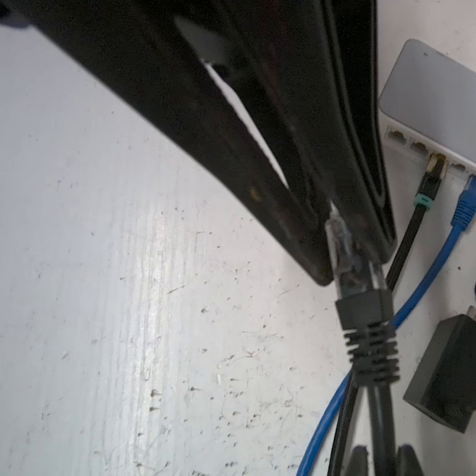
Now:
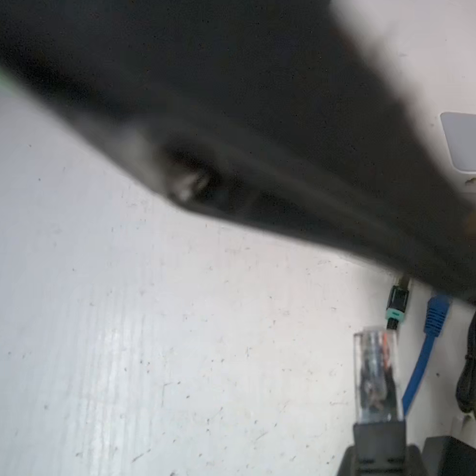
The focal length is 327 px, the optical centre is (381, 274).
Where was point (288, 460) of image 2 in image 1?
[308, 317]
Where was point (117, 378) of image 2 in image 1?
[155, 219]
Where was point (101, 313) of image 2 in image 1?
[139, 158]
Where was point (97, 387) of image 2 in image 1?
[137, 224]
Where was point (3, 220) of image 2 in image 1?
[46, 54]
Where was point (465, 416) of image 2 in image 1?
out of view
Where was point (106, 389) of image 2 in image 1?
[145, 227]
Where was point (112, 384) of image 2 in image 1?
[150, 224]
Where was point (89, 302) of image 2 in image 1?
[128, 146]
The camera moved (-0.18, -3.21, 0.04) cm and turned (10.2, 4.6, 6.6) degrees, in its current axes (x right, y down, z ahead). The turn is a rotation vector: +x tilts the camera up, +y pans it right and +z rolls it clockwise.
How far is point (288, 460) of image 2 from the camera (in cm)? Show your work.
In image 1: (308, 317)
Lens distortion: small, but non-square pixels can throw off triangulation
Depth ≈ 17.3 cm
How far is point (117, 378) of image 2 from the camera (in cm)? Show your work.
In image 1: (155, 219)
Lens distortion: small, but non-square pixels can throw off triangulation
Depth ≈ 16.9 cm
